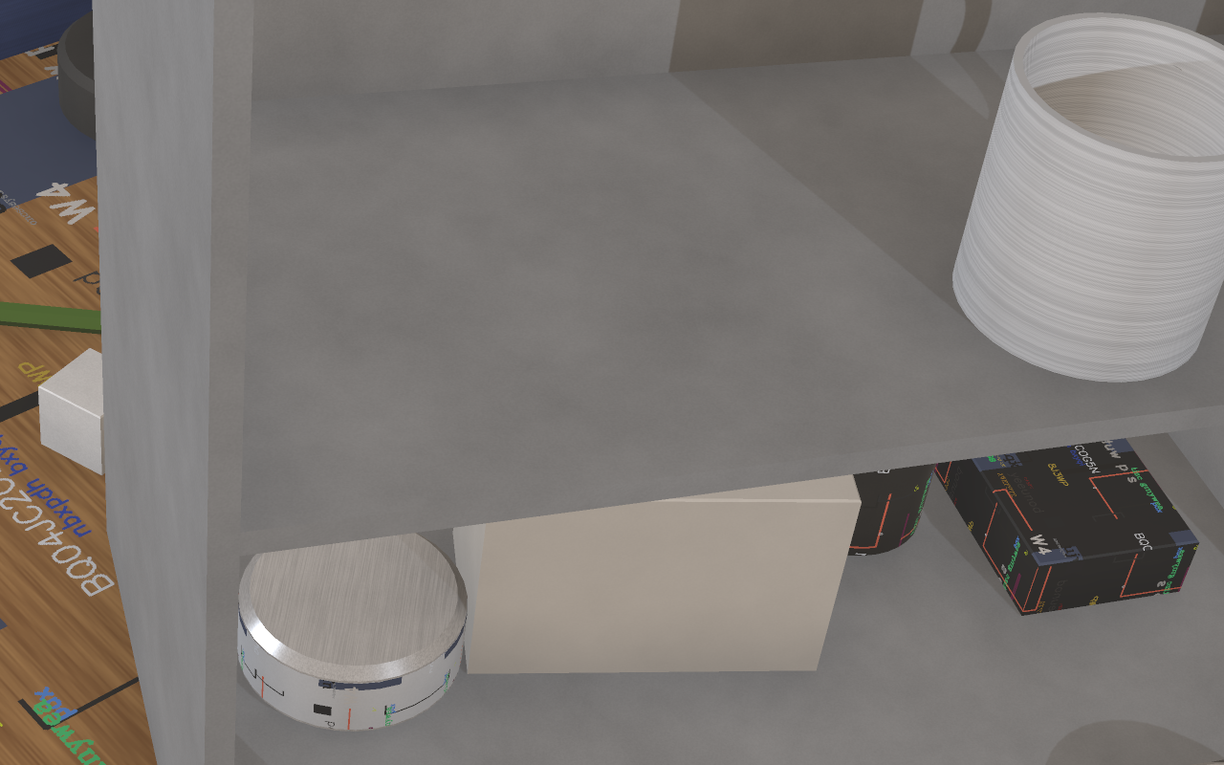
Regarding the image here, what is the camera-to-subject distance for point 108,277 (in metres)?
0.785

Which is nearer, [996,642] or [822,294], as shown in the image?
[822,294]

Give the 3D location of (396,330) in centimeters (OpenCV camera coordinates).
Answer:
(-6.8, -1.6, 69.6)

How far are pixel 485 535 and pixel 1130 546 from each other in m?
0.278

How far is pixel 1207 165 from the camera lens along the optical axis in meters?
0.669

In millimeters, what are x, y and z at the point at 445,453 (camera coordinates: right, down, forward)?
(-49, 21, 655)

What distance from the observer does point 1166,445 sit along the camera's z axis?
1.008 meters

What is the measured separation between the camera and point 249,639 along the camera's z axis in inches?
31.95

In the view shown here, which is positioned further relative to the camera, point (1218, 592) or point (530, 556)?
point (1218, 592)

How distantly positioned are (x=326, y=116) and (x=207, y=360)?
0.731 feet

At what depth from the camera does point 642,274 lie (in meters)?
0.734

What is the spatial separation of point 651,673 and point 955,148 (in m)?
0.232

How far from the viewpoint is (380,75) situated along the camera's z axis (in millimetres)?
794

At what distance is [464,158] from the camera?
77.3cm

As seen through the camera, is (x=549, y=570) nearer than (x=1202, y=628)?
Yes

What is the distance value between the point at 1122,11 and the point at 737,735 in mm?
324

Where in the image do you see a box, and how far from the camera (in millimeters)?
[1072,524], 912 millimeters

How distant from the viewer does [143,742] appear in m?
0.815
